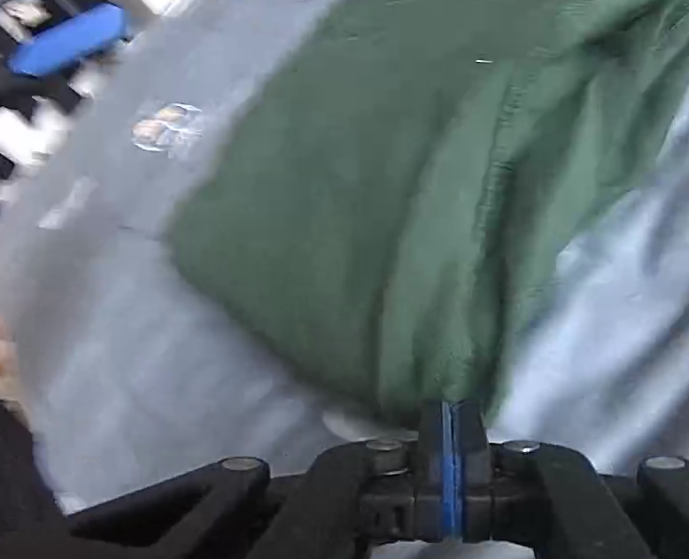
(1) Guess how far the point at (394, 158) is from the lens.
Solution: ~9.8 in.
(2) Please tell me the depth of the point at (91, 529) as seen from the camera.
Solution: ~3.1 in.
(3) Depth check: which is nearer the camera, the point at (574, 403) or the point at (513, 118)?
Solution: The point at (574, 403).
